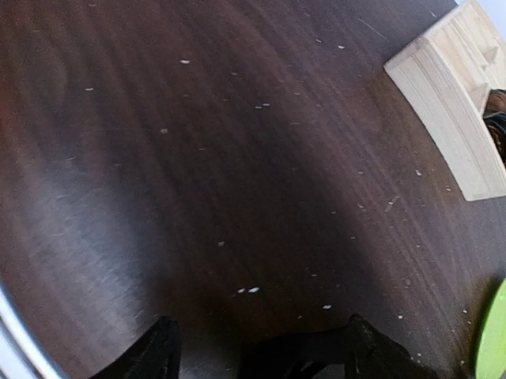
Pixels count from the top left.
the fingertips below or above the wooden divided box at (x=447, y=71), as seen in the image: Below
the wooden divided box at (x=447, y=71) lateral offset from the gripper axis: Right 0.146 m
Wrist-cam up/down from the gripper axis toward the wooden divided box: Up
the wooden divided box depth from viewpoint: 0.159 m
